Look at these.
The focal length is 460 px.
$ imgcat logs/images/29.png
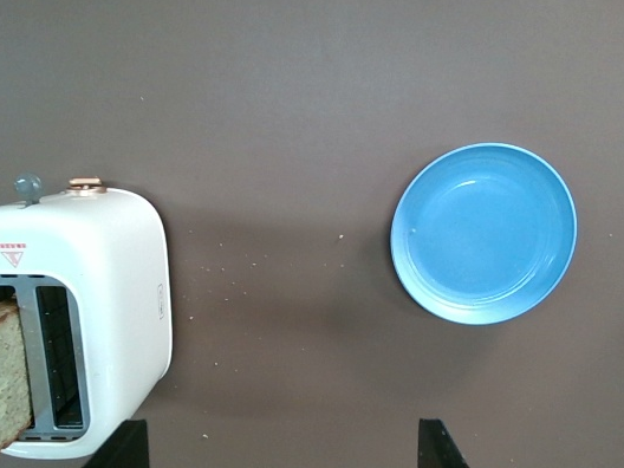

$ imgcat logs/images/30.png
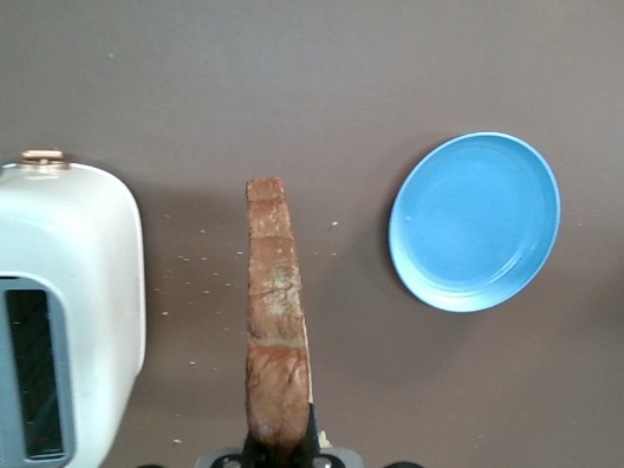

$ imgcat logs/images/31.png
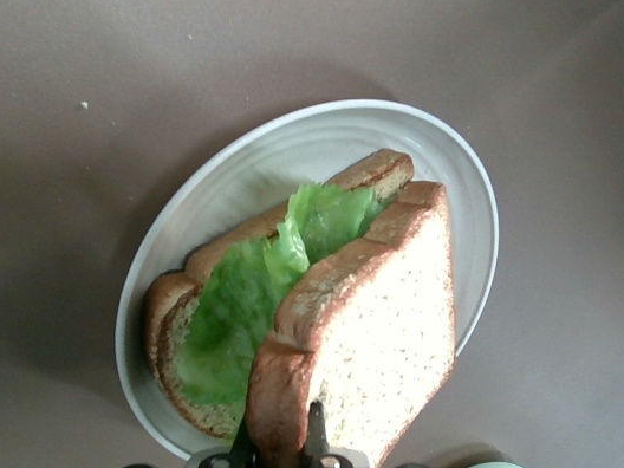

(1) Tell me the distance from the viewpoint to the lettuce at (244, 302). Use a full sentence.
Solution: The camera is separated from the lettuce at (244, 302) by 17.9cm.
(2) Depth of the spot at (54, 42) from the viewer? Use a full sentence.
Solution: The distance between the lens and the spot at (54, 42) is 15.1cm.
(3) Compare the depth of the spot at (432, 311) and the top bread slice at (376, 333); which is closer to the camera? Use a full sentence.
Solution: Of the two, the spot at (432, 311) and the top bread slice at (376, 333), the one nearest the camera is the top bread slice at (376, 333).
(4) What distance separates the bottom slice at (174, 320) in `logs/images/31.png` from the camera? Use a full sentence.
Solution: Along the camera's viewing axis, the bottom slice at (174, 320) in `logs/images/31.png` is 17.9cm out.
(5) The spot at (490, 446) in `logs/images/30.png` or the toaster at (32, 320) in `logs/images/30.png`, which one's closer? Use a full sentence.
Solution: Of the toaster at (32, 320) in `logs/images/30.png` and the spot at (490, 446) in `logs/images/30.png`, the shallower in depth is the toaster at (32, 320) in `logs/images/30.png`.
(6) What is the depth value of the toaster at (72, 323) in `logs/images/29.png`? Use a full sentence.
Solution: The estimated depth of the toaster at (72, 323) in `logs/images/29.png` from the camera is 36.8cm.
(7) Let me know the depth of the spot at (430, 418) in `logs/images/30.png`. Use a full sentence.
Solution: The photo places the spot at (430, 418) in `logs/images/30.png` at a depth of 57.5cm.
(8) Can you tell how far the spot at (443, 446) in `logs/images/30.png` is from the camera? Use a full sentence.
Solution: The camera is separated from the spot at (443, 446) in `logs/images/30.png` by 59.0cm.
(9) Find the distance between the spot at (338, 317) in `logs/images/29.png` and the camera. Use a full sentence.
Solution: The camera's distance to the spot at (338, 317) in `logs/images/29.png` comes out to 53.3cm.
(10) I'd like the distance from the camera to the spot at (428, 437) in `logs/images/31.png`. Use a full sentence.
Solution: From where the picture was taken, the spot at (428, 437) in `logs/images/31.png` is about 35.4cm away.
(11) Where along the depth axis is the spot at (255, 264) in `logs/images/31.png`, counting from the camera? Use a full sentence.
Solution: Along the camera's viewing axis, the spot at (255, 264) in `logs/images/31.png` is 17.4cm out.
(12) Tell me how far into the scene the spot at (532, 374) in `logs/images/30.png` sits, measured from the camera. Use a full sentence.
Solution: The camera sees the spot at (532, 374) in `logs/images/30.png` at a depth of 59.2cm.
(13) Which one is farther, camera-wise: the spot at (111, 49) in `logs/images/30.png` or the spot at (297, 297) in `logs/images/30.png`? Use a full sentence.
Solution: Between the spot at (111, 49) in `logs/images/30.png` and the spot at (297, 297) in `logs/images/30.png`, the one lying at greater depth is the spot at (111, 49) in `logs/images/30.png`.
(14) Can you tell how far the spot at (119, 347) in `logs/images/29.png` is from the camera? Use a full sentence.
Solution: The range from the camera to the spot at (119, 347) in `logs/images/29.png` is 38.5cm.
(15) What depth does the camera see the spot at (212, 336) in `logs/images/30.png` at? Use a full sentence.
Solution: The estimated depth of the spot at (212, 336) in `logs/images/30.png` from the camera is 48.7cm.
